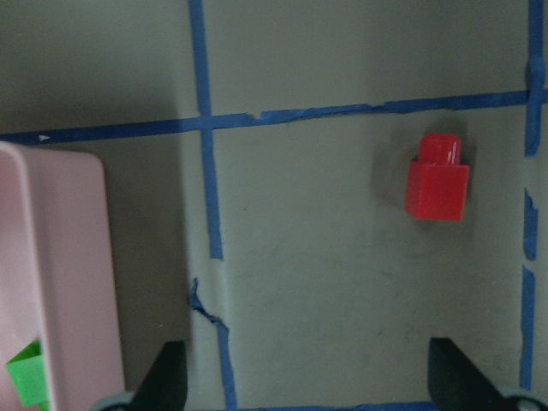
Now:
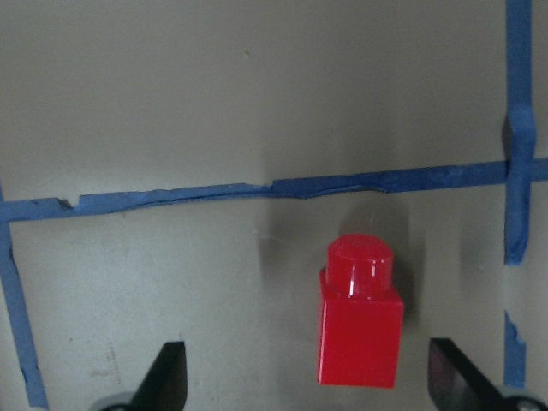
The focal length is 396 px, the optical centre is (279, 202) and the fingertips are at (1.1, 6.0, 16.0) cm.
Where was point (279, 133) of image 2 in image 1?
[389, 72]
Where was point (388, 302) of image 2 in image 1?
[459, 166]
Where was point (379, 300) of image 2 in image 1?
[454, 165]
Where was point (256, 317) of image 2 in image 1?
[367, 192]
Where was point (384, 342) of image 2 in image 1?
[457, 191]
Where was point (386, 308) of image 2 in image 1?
[458, 169]
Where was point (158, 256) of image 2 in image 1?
[308, 152]
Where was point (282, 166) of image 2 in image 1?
[389, 93]
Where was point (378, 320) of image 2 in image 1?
[454, 178]
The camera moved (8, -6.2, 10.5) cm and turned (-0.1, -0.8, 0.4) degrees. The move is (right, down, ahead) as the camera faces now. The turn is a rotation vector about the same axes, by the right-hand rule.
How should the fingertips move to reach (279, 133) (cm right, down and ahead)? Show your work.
In image 1: (389, 72)
Lens distortion: small
Corrected for the turn = (389, 72) rotated by (0.1, 0.8, -0.4) degrees = (394, 70)
Parallax in x = 394 - 279 = 115 px
Pixels from centre = 394 - 279 = 115 px
Depth = (focal length × move right - pixels from centre × move ahead) / parallax = (396 × 8 - 115 × 10.5) / 115 = (3168 - 1207.5) / 115 = 1960.5 / 115 = 17.0 cm
Right of the camera = (x - centre x) × depth / focal length = (279 - 279) × 17.0 / 396 = 0.0 cm
Down from the camera = (y - centre y) × depth / focal length = (133 - 202) × 17.0 / 396 = -3.0 cm
Offset = (right, down, depth) - fingertips = (0.0, -3.0, 17.0) - (1.1, 6.0, 16.0) = (-1.1, -9.0, 1.0) cm
Would closing now pinch that exact spot? no
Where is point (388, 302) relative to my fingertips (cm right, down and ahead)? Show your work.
In image 1: (459, 166)
Lens distortion: small
Corrected for the turn = (459, 166) rotated by (0.1, 0.8, -0.4) degrees = (465, 164)
Parallax in y = 164 - 302 = -138 px
Pixels from centre = 164 - 202 = -38 px
Depth = (focal length × move down - pixels from centre × move ahead) / parallax = (396 × (-6.2) - (-38) × 10.5) / (-138) = (-2455.2 - (-399)) / (-138) = -2056.2 / (-138) = 14.9 cm
Right of the camera = (x - centre x) × depth / focal length = (388 - 279) × 14.9 / 396 = 4.1 cm
Down from the camera = (y - centre y) × depth / focal length = (302 - 202) × 14.9 / 396 = 3.8 cm
Offset = (right, down, depth) - fingertips = (4.1, 3.8, 14.9) - (1.1, 6.0, 16.0) = (3.0, -2.2, -1.1) cm
Would closing now pinch that exact spot? no
